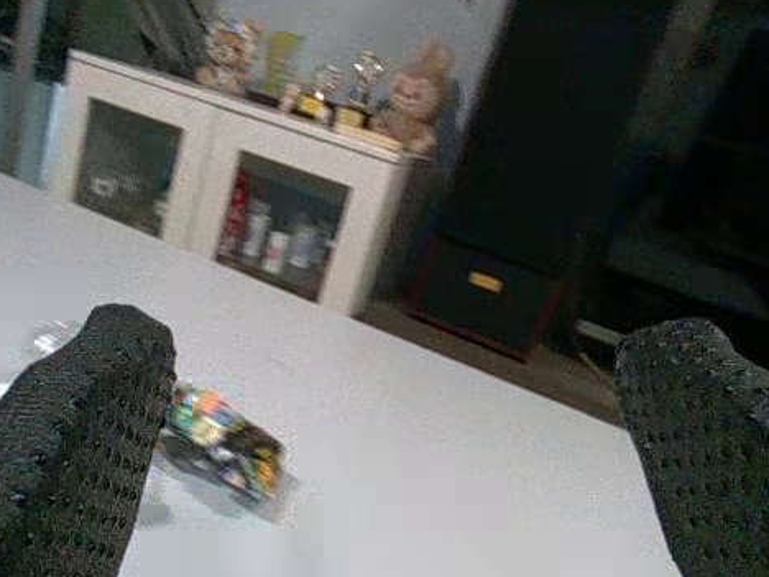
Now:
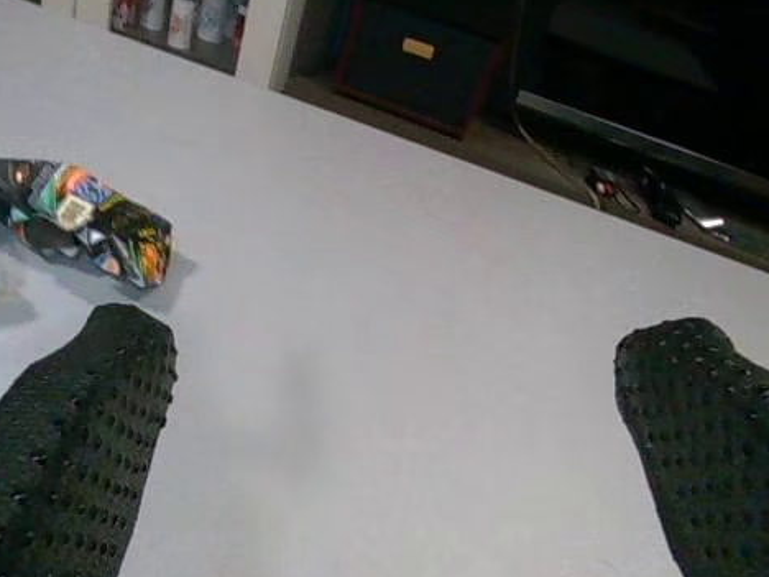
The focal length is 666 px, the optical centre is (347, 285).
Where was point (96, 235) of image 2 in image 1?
[225, 453]
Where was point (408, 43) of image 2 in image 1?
[475, 277]
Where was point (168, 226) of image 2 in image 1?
[280, 447]
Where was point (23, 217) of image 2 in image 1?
[168, 434]
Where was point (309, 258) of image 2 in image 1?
[392, 480]
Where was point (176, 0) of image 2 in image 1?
[274, 233]
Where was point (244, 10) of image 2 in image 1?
[331, 243]
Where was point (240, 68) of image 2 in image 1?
[323, 292]
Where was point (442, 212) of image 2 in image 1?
[510, 440]
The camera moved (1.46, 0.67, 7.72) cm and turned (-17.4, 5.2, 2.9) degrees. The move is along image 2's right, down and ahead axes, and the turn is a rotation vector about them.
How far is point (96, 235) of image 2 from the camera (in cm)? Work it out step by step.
In image 1: (225, 453)
Lens distortion: small
With the camera's turn undone = (225, 453) rotated by (17.4, -5.2, -2.9) degrees = (169, 256)
Disparity in x = 169 - 96 = 73 px
Pixels from centre = 169 - 347 = -178 px
Depth = (focal length * move right - pixels from centre * move ahead) / disparity = (666 * 1.46 - (-178) * 7.72) / 73 = (972.36 - (-1374.16)) / 73 = 2346.52 / 73 = 32.1 cm
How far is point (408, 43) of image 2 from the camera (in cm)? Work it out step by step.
In image 1: (475, 277)
Lens distortion: small
With the camera's turn undone = (475, 277) rotated by (17.4, -5.2, -2.9) degrees = (412, 64)
Disparity in y = 64 - 43 = 21 px
Pixels from centre = 64 - 285 = -221 px
Depth = (focal length * move down - pixels from centre * move ahead) / disparity = (666 * 0.67 - (-221) * 7.72) / 21 = (446.22 - (-1706.12)) / 21 = 2152.34 / 21 = 102.5 cm
